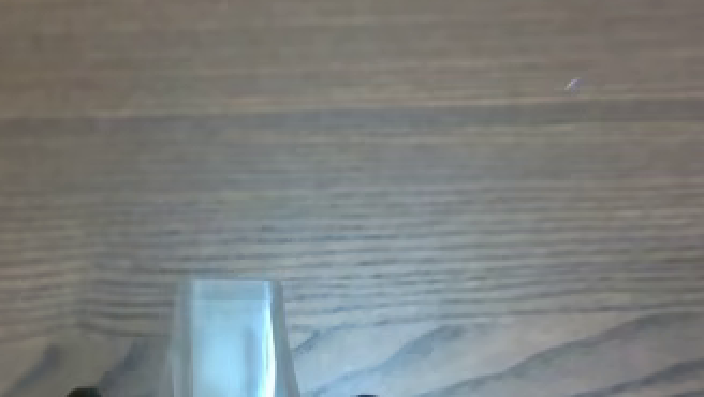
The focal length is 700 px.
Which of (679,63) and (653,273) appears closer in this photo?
(653,273)

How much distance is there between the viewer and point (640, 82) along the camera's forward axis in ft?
1.086

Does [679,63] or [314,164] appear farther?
[679,63]

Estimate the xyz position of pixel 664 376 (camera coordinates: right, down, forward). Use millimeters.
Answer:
(113, 65, 282)

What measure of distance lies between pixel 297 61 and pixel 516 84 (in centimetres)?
9.6

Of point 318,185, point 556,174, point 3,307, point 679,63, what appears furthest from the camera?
point 679,63

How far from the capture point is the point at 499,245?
28.6 cm

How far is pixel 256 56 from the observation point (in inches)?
11.53

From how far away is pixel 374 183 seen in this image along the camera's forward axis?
28.4 centimetres

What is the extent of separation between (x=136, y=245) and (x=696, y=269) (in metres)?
0.220

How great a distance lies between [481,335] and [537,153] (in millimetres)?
83

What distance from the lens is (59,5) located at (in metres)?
0.281

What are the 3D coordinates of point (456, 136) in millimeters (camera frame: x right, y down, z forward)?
(41, -26, 300)

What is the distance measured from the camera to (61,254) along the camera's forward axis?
9.62 inches

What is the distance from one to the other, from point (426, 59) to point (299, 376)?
14.7cm

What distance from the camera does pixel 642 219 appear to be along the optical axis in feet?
1.001

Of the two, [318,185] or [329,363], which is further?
[318,185]

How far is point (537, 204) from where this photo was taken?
29.7 centimetres

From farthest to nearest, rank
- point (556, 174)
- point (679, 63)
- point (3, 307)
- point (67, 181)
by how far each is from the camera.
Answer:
point (679, 63), point (556, 174), point (67, 181), point (3, 307)

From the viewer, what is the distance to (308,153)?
0.282 metres

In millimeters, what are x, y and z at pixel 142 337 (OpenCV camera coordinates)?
(-74, 50, 241)

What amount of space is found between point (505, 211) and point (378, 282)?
0.061 metres

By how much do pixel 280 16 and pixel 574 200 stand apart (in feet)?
0.474
